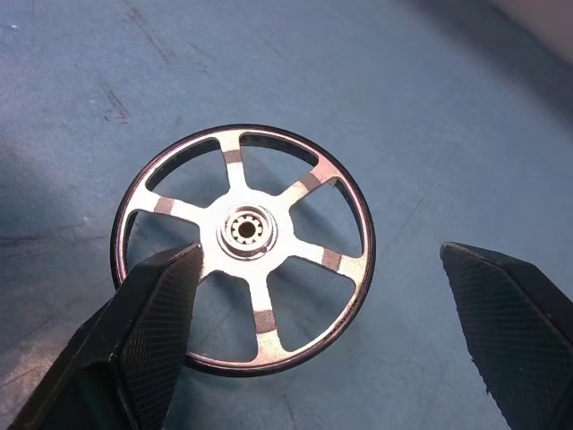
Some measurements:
If I'm looking through this camera, how far away is point [466, 162]? In centimetres, please. Leave out the unit.
23.4
Given point [335, 179] and point [286, 48], return the one farther from the camera.
point [286, 48]
Point [317, 38] is it farther from camera than point [22, 370]? Return a boolean.
True
Estimate how far from the lens point [198, 340] is. In centimetres, please. Leave out the unit.
12.0
Estimate depth: point [140, 25]. In centimetres, please. Leave out the unit.
18.9
Give the 3D distance separating point [317, 38] and point [286, 48]. In centimetres, please. Leave out the unit.
3.3
